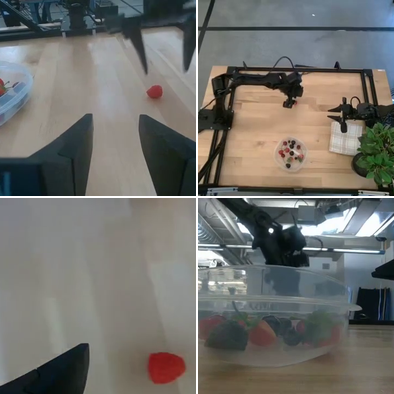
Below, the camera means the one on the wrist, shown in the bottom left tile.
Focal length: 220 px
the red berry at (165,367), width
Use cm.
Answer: 2.8
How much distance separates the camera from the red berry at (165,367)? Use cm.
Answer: 15.3
